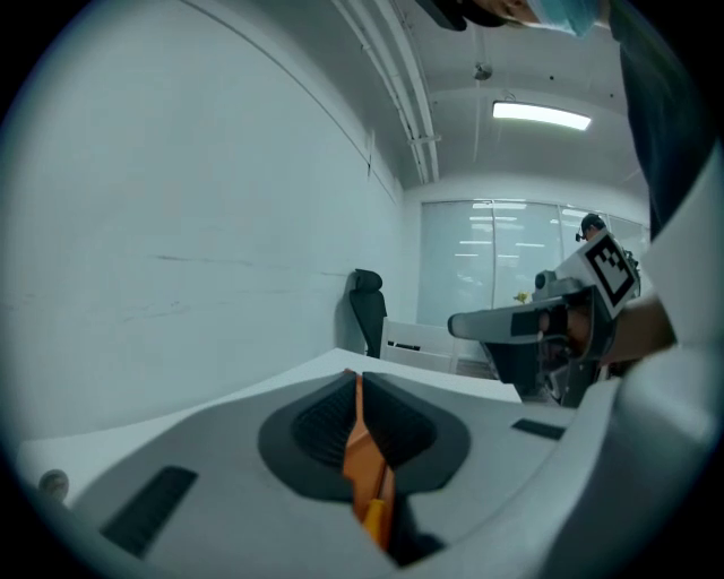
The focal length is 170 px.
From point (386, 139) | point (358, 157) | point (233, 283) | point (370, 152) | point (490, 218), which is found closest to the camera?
point (233, 283)

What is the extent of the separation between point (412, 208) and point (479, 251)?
1.216 metres

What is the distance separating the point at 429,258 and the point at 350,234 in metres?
1.671

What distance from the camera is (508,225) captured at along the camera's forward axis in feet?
6.361

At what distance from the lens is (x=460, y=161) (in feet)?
7.080

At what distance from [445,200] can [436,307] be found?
5.420 ft

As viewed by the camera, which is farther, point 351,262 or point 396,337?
point 351,262

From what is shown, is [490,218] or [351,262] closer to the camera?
[351,262]

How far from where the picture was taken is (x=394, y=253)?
7.150 feet

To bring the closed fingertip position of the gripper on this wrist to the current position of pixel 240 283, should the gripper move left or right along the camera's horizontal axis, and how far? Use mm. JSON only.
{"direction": "left", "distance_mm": 444}

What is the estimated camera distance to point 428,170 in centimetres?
216.5

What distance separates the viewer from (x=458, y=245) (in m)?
2.262

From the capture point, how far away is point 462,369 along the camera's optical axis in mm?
1979

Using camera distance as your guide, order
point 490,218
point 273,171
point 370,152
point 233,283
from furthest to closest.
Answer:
point 490,218 → point 370,152 → point 273,171 → point 233,283

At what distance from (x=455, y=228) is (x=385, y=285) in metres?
1.471

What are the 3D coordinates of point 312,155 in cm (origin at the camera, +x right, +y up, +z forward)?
(-26.7, 75.1, 78.8)

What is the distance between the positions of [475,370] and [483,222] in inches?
82.84

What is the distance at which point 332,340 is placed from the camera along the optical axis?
3.521 feet

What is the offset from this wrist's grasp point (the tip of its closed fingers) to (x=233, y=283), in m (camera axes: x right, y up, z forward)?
(-0.456, 0.077, 0.410)

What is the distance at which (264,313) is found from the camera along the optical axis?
0.641 m

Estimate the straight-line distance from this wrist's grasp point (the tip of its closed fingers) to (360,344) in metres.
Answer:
1.394

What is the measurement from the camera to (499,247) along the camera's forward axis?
2015 mm

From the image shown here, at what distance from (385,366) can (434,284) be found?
85.78 inches

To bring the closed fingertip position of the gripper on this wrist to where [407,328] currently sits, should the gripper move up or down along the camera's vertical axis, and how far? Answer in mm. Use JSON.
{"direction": "down", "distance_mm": 126}

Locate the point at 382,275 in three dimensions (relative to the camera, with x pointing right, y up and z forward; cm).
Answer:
(23.9, 15.8, 182.5)

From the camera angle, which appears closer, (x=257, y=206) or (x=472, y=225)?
(x=257, y=206)

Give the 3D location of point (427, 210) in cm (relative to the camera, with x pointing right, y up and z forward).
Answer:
(104.0, 124.6, 244.3)
